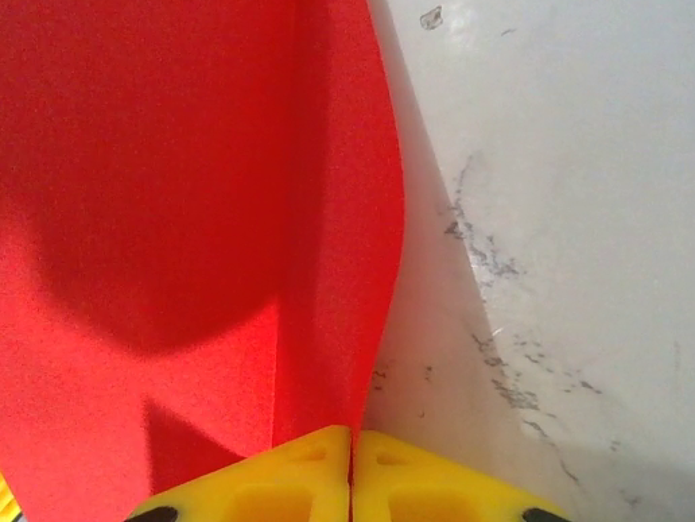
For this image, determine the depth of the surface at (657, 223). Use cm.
Approximately 6.4cm.

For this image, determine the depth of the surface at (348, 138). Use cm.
Approximately 9.2cm.

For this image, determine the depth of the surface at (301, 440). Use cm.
Approximately 8.4cm.

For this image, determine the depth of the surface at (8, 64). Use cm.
Approximately 9.4cm.

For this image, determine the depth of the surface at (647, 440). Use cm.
Approximately 6.6cm.

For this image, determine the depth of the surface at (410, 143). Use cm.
Approximately 8.8cm.

